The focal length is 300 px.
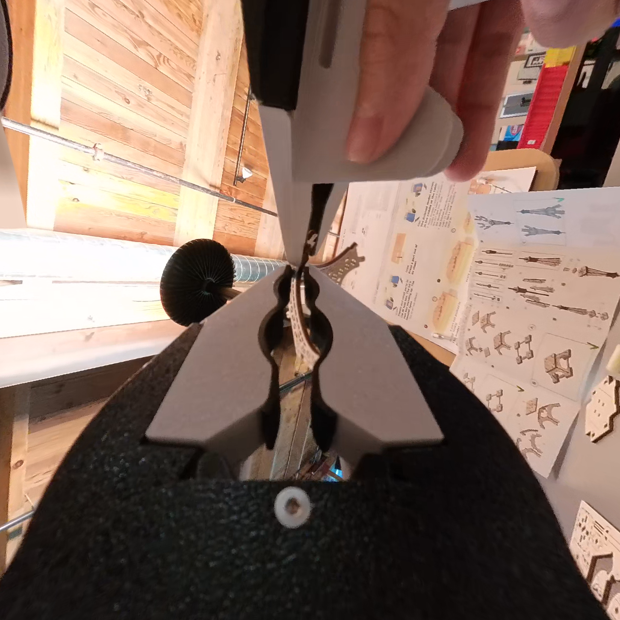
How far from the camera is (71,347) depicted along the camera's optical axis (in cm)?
179.3

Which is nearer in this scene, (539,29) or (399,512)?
(399,512)

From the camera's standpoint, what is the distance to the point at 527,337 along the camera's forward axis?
1.318 feet

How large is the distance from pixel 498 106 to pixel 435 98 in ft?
0.167

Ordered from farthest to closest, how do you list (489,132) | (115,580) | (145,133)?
1. (145,133)
2. (489,132)
3. (115,580)

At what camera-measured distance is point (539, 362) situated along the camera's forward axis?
38.8cm

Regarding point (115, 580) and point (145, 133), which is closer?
point (115, 580)

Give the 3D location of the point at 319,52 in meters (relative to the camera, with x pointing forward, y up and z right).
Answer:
(0.084, 0.074, 0.002)

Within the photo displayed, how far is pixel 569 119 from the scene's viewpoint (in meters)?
1.461

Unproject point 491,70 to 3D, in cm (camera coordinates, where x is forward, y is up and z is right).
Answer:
(10.8, 8.5, 6.4)

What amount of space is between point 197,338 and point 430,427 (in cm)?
6.6

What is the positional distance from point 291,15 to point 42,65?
2415 millimetres

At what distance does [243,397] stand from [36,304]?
6.979ft

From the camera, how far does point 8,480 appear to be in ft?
6.627

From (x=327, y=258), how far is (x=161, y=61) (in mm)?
3224

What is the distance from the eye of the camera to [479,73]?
109 millimetres

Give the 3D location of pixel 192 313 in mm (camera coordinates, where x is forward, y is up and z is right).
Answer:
(1314, -17, -526)

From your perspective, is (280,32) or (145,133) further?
(145,133)

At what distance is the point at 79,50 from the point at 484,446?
2924 mm

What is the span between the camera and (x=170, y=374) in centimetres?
7.8

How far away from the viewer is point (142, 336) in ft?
7.090

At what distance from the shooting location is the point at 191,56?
2502mm

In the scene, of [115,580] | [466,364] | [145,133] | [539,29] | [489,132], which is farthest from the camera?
[145,133]
